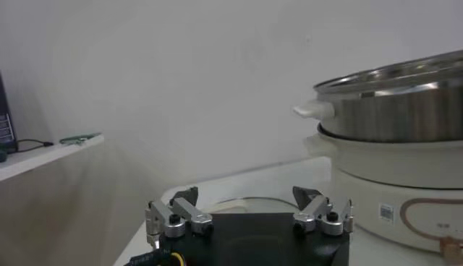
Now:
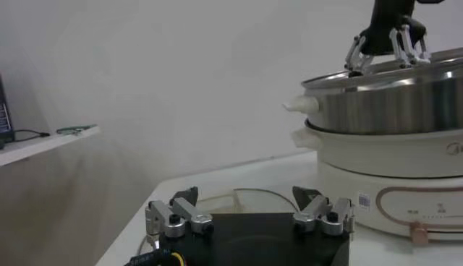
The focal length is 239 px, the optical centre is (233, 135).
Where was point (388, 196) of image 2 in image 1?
[415, 209]
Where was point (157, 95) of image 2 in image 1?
[161, 101]
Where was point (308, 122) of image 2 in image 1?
[321, 128]
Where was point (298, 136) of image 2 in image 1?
[311, 143]
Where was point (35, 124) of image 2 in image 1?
[38, 132]
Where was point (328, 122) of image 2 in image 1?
[344, 128]
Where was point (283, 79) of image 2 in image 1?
[291, 82]
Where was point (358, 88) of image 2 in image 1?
[377, 93]
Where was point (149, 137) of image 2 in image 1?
[154, 144]
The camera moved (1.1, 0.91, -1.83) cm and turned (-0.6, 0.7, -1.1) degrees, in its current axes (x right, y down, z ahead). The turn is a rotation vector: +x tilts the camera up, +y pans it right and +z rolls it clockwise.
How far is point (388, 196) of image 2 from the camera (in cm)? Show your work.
In image 1: (415, 209)
Lens distortion: small
With the camera's turn undone = (415, 209) rotated by (0.6, -0.7, 1.1) degrees = (408, 209)
Parallax in x = 408 - 388 = 20 px
Pixels from centre = 408 - 233 = 175 px
Depth = (focal length * move right - pixels from centre * move ahead) / parallax = (239 * 1.1 - 175 * (-1.83)) / 20 = (262.9 - (-320.25)) / 20 = 583.15 / 20 = 29.2 cm
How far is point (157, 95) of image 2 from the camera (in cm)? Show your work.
In image 1: (161, 101)
Lens distortion: small
With the camera's turn undone = (161, 101) rotated by (0.6, -0.7, 1.1) degrees = (158, 97)
Parallax in y = 97 - 95 = 2 px, too small to triangulate
Depth by eye ≈ 69.9 cm
